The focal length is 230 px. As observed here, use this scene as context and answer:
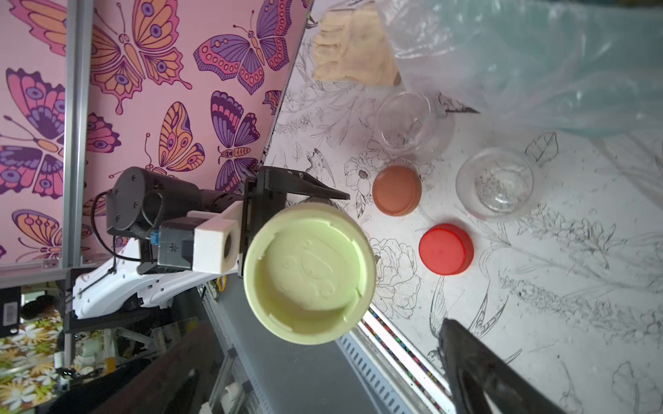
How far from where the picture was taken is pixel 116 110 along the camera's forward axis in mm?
494

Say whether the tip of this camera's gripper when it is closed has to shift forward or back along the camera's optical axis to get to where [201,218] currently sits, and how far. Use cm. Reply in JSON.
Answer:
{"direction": "forward", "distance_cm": 10.5}

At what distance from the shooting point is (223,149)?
68.6 centimetres

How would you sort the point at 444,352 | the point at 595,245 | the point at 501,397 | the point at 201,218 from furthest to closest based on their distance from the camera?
the point at 595,245, the point at 201,218, the point at 444,352, the point at 501,397

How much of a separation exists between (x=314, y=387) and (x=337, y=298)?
52.2cm

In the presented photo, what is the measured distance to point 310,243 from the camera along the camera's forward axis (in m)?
0.15

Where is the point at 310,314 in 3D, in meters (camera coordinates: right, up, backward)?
(-0.010, -0.069, -0.154)

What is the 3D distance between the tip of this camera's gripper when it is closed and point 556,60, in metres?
0.16

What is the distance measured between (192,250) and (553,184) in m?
0.39

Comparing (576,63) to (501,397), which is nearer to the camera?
(501,397)

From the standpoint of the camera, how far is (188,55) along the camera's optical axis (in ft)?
1.72

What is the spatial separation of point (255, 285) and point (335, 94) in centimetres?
46.5

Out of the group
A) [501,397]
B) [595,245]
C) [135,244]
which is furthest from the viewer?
[135,244]

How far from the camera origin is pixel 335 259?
0.494ft

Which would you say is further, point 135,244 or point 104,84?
point 104,84

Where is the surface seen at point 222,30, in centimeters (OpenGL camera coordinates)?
(-24.0, 37.4, -54.1)

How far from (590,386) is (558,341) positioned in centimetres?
4.5

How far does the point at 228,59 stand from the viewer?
58.0 centimetres

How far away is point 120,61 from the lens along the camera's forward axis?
46.1cm

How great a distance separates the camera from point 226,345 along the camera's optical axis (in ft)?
2.72

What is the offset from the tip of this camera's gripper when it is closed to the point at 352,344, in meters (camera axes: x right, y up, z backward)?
(0.054, -0.220, -0.382)

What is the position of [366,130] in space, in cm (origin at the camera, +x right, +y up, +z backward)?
(8.0, 13.4, -46.2)

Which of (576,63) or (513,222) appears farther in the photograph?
(513,222)

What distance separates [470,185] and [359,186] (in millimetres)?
194

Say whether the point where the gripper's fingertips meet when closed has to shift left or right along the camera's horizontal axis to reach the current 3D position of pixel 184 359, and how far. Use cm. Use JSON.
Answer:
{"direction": "left", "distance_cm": 4.8}

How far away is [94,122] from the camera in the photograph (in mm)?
481

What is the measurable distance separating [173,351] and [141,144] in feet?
2.09
